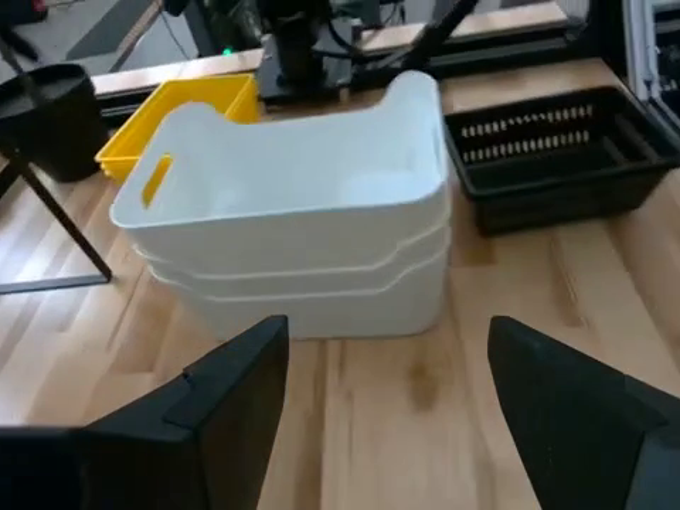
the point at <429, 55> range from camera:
55.6 centimetres
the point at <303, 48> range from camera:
55.8 centimetres
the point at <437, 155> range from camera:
25.3 centimetres
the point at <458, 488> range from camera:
25.4 centimetres
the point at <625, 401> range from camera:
6.5 centimetres
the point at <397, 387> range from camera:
30.2 centimetres
